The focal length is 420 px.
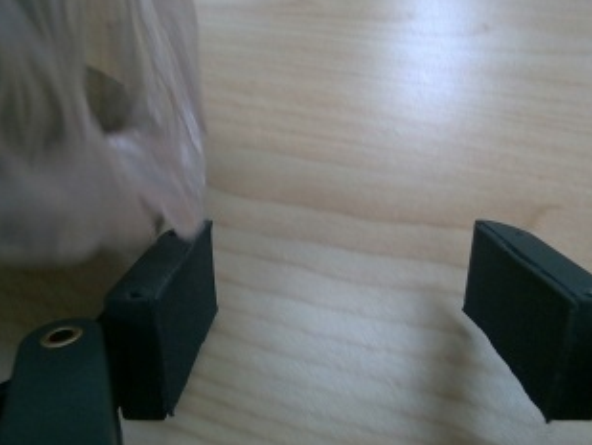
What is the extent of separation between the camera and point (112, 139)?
3.60 inches

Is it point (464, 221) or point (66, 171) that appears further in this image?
point (464, 221)

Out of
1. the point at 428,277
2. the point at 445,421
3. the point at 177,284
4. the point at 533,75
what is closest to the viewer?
the point at 177,284

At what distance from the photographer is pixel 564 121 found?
0.494 feet

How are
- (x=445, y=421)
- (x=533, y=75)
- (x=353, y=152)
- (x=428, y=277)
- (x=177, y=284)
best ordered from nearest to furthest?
1. (x=177, y=284)
2. (x=445, y=421)
3. (x=428, y=277)
4. (x=353, y=152)
5. (x=533, y=75)

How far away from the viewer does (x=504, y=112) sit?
0.153 metres

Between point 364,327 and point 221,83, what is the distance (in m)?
0.106

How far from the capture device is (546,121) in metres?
0.151

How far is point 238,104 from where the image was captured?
15.4cm

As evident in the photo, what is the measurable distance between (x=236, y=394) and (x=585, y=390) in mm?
71

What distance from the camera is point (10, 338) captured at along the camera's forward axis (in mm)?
106

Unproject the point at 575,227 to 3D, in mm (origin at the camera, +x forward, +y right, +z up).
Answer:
(126, 87, -1)

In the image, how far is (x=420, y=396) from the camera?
0.099 metres

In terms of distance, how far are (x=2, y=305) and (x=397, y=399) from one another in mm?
104

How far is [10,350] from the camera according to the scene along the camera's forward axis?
10.5 cm

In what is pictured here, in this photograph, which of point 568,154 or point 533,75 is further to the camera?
point 533,75

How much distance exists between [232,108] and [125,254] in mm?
74

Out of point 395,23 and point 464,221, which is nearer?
point 464,221

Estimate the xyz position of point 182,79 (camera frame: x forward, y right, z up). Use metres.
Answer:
(0.097, -0.026, 0.033)

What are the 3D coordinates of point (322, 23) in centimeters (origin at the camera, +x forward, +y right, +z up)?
(18.2, 1.2, 8.7)

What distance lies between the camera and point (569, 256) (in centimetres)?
12.0

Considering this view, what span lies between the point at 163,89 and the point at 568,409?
0.322ft

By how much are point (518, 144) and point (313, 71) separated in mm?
81
